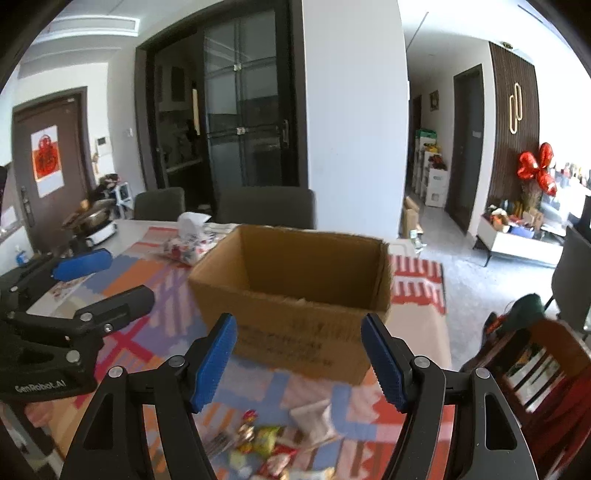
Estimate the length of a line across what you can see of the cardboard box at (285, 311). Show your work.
Actual size: about 20.0 cm
Edges: (276, 367), (299, 230)
Size in the image = sqrt((299 - 276)^2 + (367 - 230)^2) = 139 px
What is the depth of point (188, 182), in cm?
229.2
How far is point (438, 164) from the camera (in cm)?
285.2
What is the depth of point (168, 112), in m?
2.030
